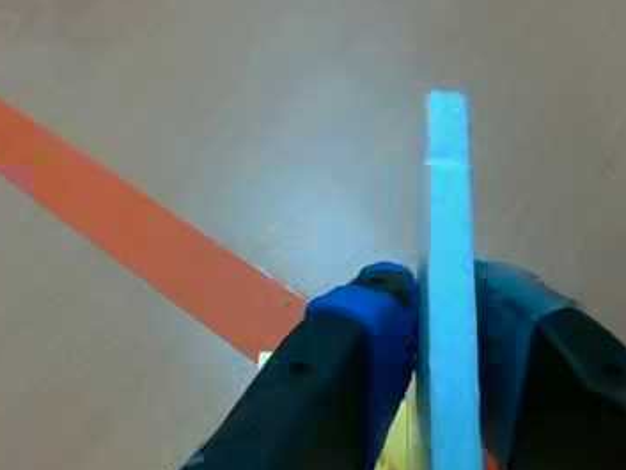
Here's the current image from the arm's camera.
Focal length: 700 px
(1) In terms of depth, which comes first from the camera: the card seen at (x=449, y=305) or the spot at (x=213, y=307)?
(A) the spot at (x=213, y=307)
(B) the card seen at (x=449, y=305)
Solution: (B)
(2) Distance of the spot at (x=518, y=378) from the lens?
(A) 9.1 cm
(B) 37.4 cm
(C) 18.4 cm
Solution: (A)
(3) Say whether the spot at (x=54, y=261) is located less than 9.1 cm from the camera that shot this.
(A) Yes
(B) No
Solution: (B)
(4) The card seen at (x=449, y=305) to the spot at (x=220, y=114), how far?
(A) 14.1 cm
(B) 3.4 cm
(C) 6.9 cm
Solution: (A)
